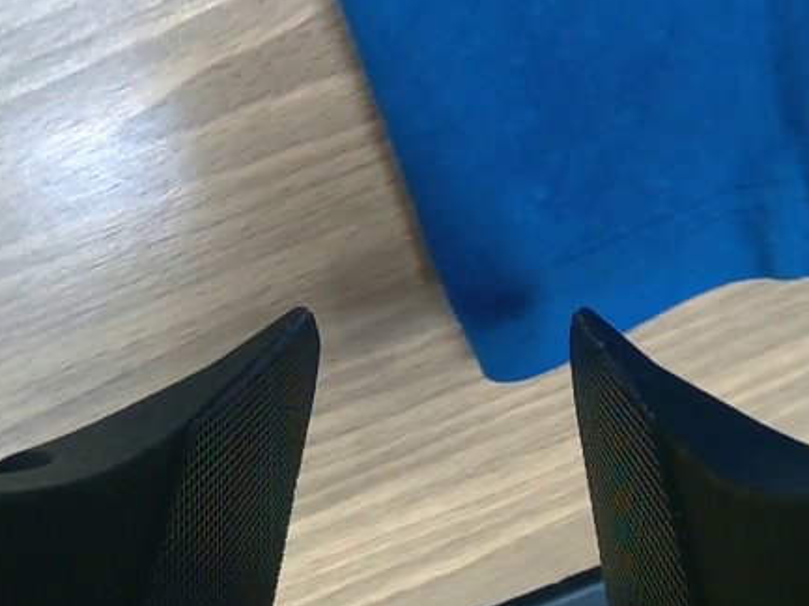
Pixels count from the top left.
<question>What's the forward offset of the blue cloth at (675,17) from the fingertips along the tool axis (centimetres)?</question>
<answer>3.9 centimetres</answer>
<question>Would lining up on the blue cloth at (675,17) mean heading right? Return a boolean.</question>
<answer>true</answer>
